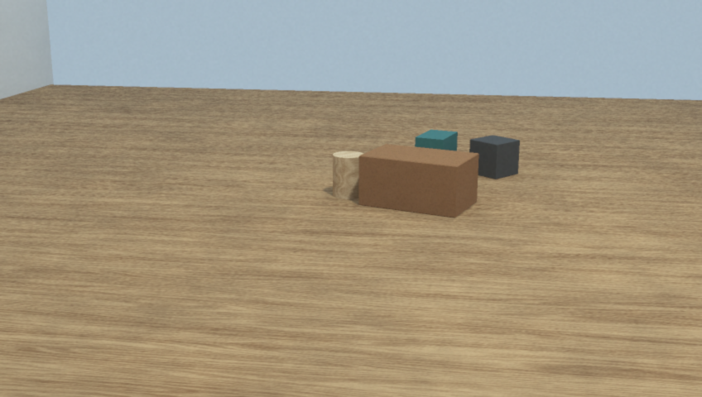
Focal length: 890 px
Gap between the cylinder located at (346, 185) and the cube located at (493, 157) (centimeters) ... 14.4
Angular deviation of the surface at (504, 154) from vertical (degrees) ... 0
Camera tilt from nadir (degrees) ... 75
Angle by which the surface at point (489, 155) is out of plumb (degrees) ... 0
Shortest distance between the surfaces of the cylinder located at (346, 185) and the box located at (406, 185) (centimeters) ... 1.0
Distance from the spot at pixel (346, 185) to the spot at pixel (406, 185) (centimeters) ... 7.0
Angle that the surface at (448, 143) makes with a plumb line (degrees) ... 1
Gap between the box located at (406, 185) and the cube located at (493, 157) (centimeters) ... 9.5
